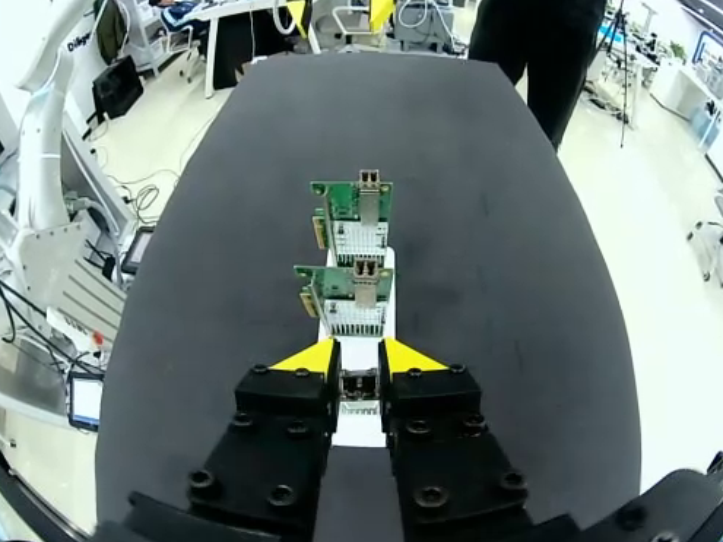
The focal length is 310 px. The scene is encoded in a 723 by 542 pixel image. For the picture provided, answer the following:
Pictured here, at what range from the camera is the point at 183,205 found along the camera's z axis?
1.398ft

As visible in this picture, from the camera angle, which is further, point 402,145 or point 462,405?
point 402,145

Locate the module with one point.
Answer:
(360, 390)

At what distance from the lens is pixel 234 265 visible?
371mm

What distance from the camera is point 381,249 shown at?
0.984 feet

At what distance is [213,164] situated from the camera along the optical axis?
46.7 cm

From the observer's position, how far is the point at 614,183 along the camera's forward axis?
1.478 metres

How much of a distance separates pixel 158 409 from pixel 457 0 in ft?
18.376

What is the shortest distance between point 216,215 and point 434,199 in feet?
1.024

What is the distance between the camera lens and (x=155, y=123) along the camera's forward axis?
6.175 ft

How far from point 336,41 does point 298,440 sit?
260.7cm

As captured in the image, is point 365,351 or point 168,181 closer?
point 365,351

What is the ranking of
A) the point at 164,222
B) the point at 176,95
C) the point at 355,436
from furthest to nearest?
the point at 176,95 → the point at 164,222 → the point at 355,436

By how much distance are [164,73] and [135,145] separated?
1.438m

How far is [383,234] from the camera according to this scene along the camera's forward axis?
11.05 inches

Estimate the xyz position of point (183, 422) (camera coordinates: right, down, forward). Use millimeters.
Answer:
(-196, 177, 273)

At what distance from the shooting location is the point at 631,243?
1.260 metres

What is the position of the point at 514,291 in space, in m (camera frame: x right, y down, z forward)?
(0.180, 0.028, 0.333)
